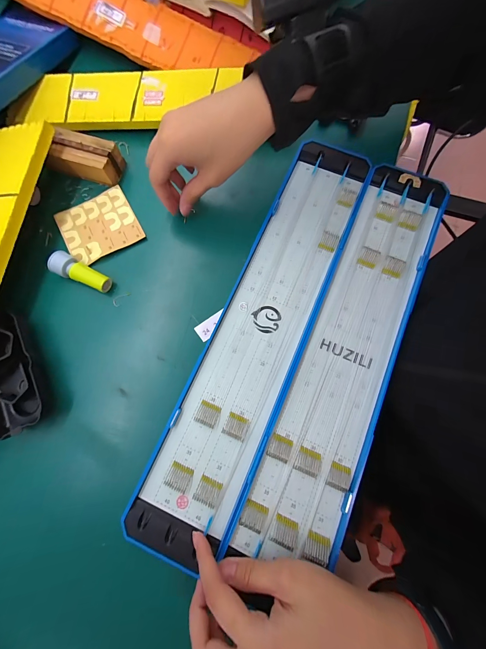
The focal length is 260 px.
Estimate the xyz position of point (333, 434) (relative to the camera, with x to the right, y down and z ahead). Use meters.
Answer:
(0.086, 0.104, 0.247)

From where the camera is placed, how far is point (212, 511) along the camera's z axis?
0.754 feet

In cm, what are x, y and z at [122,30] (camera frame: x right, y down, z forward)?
(-15.4, -37.4, 32.0)

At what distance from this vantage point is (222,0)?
0.290 m

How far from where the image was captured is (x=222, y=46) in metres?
0.318

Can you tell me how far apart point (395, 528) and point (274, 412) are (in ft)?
0.707

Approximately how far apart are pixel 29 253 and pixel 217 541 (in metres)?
0.343

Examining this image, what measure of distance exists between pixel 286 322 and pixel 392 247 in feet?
0.485

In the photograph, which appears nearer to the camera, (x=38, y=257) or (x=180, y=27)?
(x=38, y=257)

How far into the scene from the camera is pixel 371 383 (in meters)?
0.256

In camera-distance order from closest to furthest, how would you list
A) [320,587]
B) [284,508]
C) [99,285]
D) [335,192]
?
[320,587] < [284,508] < [99,285] < [335,192]

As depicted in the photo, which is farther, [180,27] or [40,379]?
[180,27]

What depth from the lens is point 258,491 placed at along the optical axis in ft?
0.770

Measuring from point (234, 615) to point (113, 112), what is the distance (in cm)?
49.6

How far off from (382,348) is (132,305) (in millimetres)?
263

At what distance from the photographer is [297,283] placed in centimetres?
27.8

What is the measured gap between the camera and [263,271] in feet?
0.923

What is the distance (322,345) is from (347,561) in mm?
332

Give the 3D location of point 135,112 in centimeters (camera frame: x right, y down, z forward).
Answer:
(-13.0, -25.7, 30.7)

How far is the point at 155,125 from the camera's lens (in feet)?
1.030

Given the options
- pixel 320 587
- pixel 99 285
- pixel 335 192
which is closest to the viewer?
pixel 320 587

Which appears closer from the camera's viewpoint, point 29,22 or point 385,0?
point 385,0

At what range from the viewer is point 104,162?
0.282m
